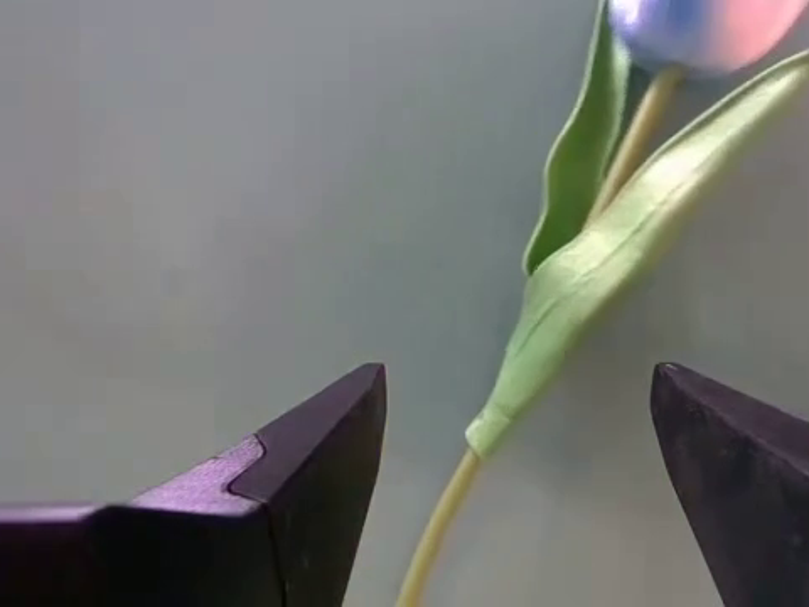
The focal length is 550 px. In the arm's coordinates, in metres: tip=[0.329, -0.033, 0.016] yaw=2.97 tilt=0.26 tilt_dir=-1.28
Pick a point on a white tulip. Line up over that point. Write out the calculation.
White tulip: pixel (594, 253)
Where the gripper would land: (533, 390)
Offset right in the image ≈ 0.011 m
Offset up in the image ≈ 0.027 m
Image right, in the arm's axes = (cos(yaw), sin(yaw)) = (cos(2.97), sin(2.97)) = (-0.985, 0.171)
Image up, in the arm's axes = (-sin(yaw), cos(yaw)) = (-0.171, -0.985)
Move = offset right × image right + offset up × image up = 0.011 × (-0.985, 0.171) + 0.027 × (-0.171, -0.985) = (-0.015, -0.025) m
Target = tip + move = (0.329, -0.033) + (-0.015, -0.025) = (0.314, -0.058) m
Distance to move = √((-0.015)² + (-0.025)²) = 0.029 m
Lined up already (within 0.02 m)? 0.029 ≥ 0.02, so no
